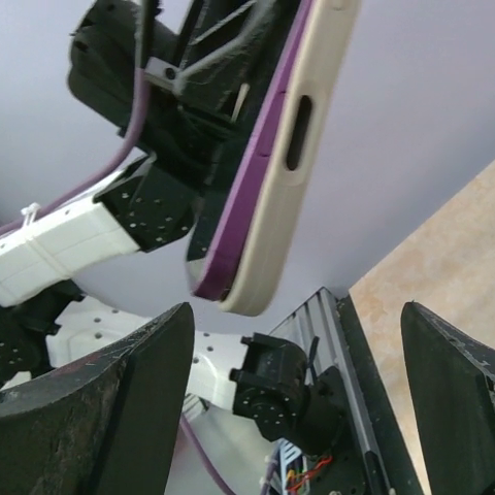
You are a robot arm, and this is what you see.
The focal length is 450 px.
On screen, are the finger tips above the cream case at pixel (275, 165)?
no
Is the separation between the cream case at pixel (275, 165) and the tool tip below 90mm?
yes
